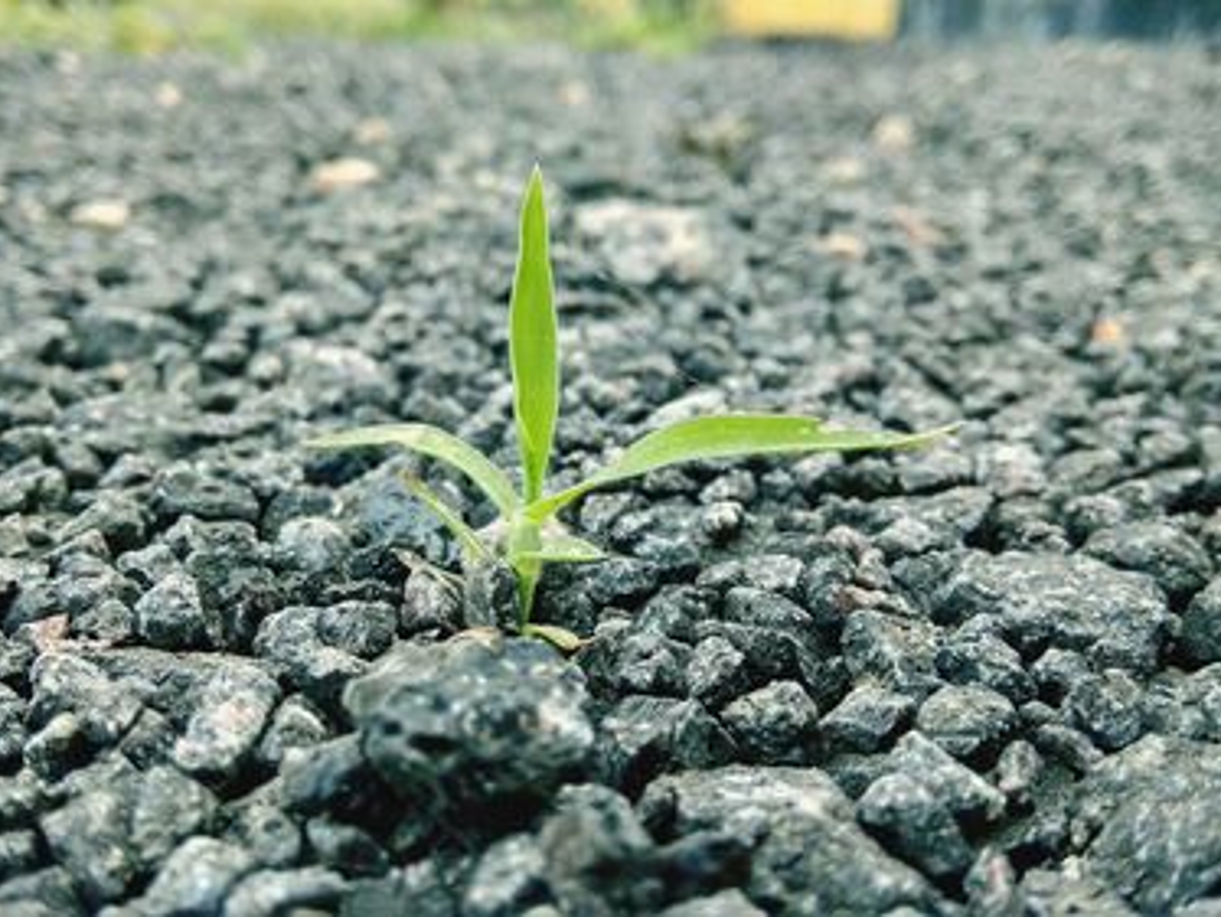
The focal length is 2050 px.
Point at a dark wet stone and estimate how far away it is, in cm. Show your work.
Position in the image: (475, 726)
Edge pixels: (350, 713), (592, 735)
Size in pixels = √((592 − 350)² + (735 − 713)²) = 243 px
True size ≈ 2.1 cm
Distance = focal length × true size / size in pixels = 2050 × 2.1 / 243 = 17.7 cm
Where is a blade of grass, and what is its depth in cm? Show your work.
Position in the image: (729, 445)
Edge pixels: (527, 507), (951, 429)
Size in pixels = √((951 − 527)² + (507 − 429)²) = 431 px
True size ≈ 4.3 cm
Distance = focal length × true size / size in pixels = 2050 × 4.3 / 431 = 20.5 cm
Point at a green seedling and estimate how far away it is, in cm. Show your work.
Position in the image: (537, 432)
Edge pixels: (308, 445), (941, 432)
Size in pixels = √((941 − 308)² + (445 − 432)²) = 633 px
True size ≈ 6.6 cm
Distance = focal length × true size / size in pixels = 2050 × 6.6 / 633 = 21.4 cm
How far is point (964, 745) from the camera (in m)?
0.199
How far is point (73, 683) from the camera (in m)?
0.202
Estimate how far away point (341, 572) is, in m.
0.228
